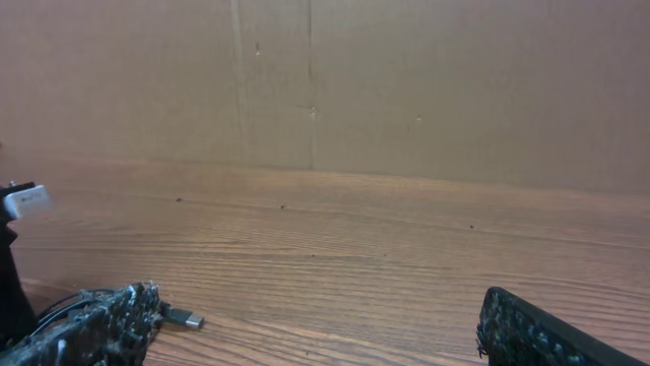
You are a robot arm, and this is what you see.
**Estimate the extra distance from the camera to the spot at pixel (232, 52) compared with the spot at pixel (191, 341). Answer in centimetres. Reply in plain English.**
The spot at pixel (232, 52) is farther by 30.6 cm.

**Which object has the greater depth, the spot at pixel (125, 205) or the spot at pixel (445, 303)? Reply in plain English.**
The spot at pixel (125, 205), I'd say.

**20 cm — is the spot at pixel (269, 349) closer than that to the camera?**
no

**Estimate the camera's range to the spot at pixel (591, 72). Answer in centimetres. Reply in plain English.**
Roughly 49.7 cm.

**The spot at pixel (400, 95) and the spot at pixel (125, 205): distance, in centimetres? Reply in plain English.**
About 50.0 cm.

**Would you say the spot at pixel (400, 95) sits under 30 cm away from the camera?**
no

